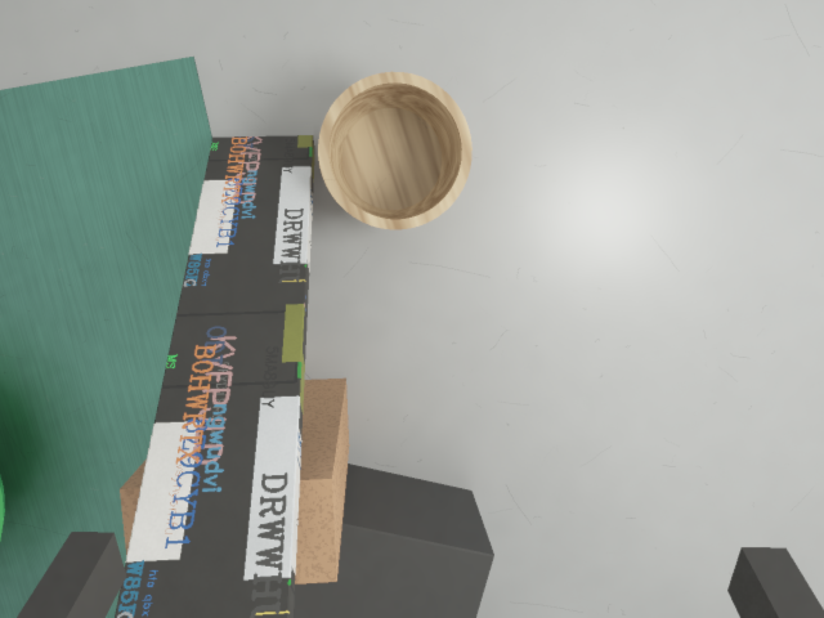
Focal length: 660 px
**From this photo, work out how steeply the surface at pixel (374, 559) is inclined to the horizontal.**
0 deg.

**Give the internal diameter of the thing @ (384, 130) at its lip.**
0.06 meters.

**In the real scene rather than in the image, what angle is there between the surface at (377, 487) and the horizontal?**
90 deg.

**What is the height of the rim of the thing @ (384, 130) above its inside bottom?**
0.05 meters.

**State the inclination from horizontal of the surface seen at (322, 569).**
0 deg.

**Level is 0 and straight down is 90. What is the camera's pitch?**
80 deg.

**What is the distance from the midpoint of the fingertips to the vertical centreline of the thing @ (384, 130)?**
0.08 meters.

